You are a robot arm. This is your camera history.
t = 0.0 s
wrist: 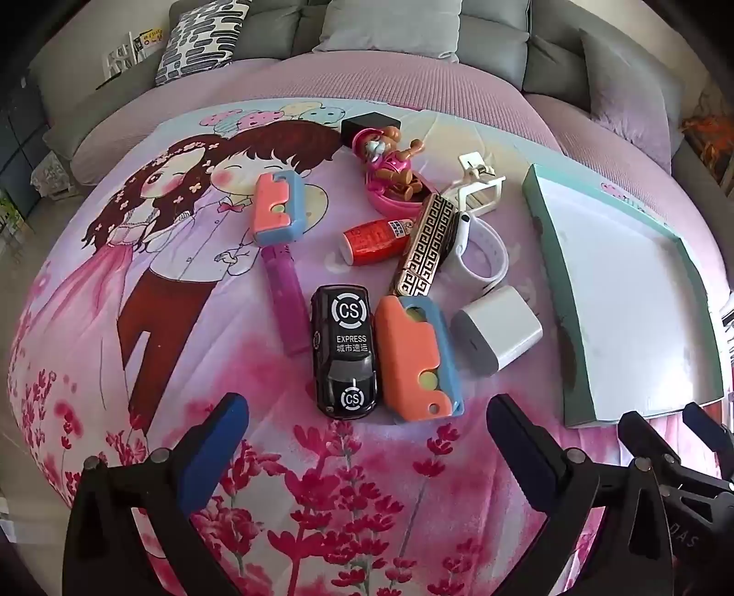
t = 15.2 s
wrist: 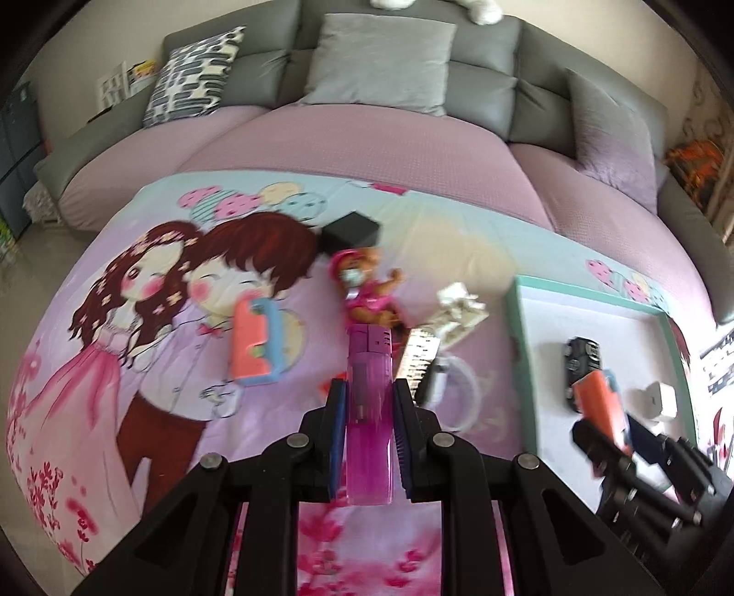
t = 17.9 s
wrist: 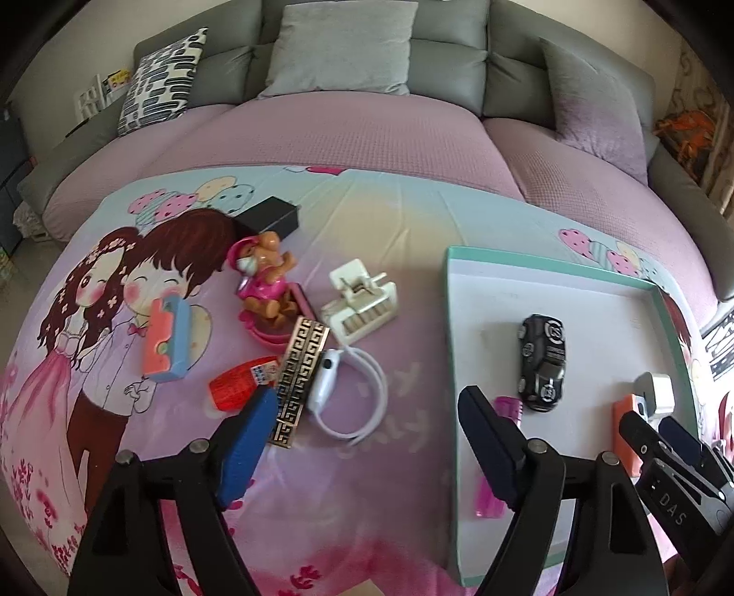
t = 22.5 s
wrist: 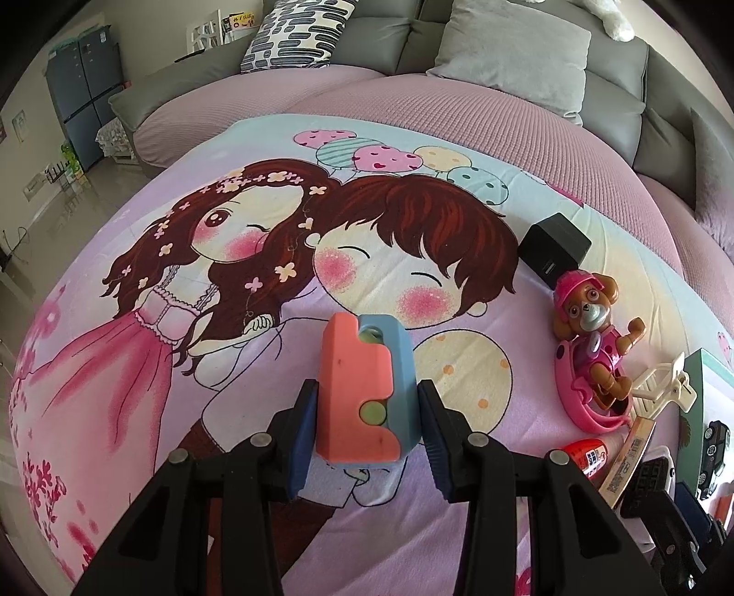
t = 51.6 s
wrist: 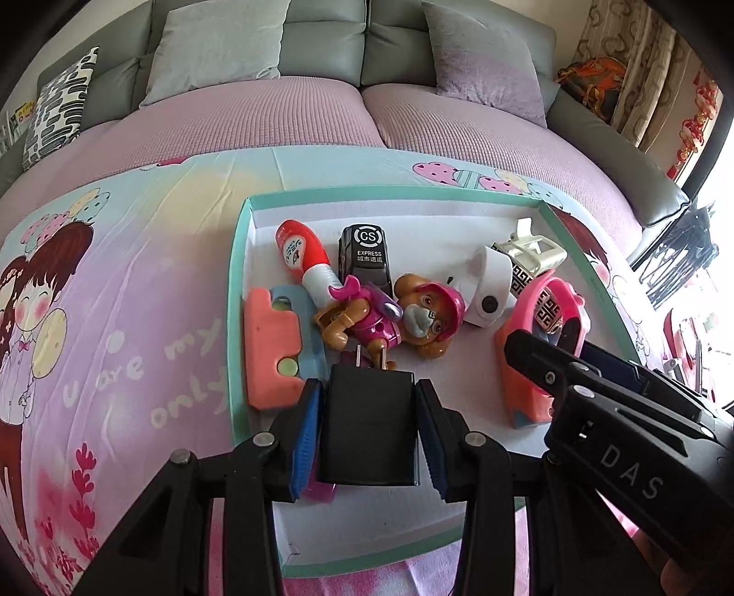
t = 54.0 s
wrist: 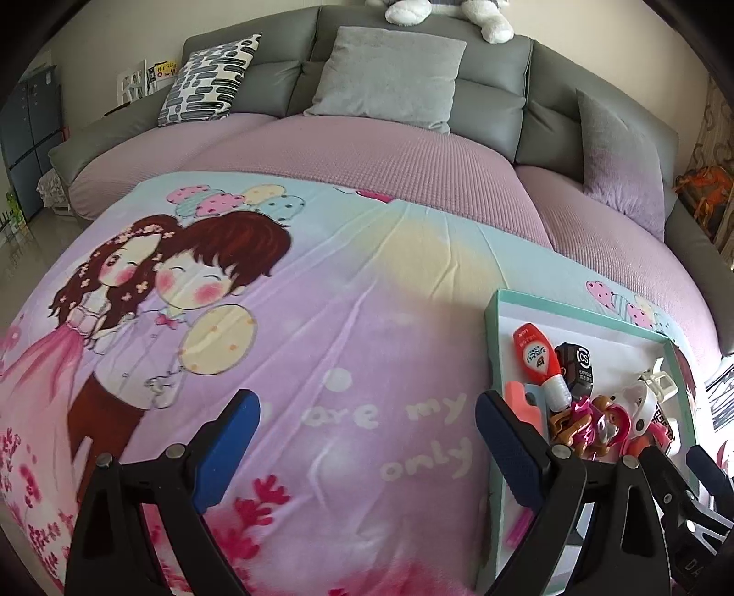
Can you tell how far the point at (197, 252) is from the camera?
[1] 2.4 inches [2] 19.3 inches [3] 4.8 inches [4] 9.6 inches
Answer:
4
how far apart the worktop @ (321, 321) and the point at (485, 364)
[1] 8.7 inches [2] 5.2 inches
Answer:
2
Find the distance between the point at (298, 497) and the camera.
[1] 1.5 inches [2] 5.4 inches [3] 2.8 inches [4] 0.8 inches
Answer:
2
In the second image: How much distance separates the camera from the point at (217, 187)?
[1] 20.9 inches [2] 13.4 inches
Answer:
2
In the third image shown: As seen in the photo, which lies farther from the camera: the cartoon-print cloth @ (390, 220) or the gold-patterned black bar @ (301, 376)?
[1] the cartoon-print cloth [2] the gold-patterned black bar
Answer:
1
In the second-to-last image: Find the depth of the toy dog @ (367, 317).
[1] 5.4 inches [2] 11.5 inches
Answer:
1
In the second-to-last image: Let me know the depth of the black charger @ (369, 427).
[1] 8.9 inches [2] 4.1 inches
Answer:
2
